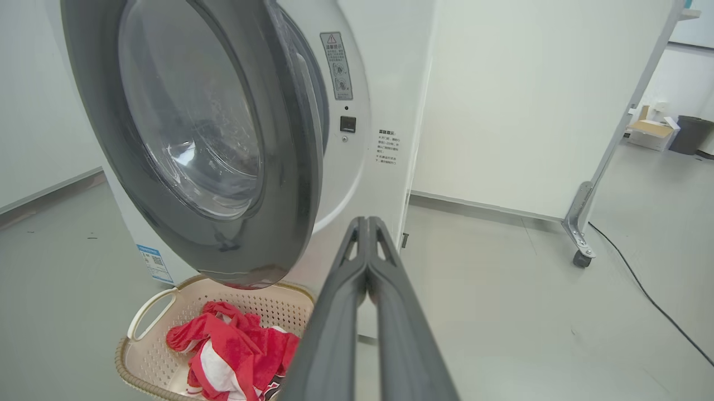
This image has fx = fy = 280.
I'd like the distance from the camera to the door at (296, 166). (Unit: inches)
approx. 8.6 inches

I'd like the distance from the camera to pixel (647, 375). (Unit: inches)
approx. 19.8 inches

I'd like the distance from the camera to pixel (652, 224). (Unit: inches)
approx. 39.5 inches

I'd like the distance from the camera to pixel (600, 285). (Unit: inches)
approx. 28.3 inches

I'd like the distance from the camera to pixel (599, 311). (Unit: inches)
approx. 25.3 inches

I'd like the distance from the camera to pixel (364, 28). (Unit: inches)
approx. 10.9 inches

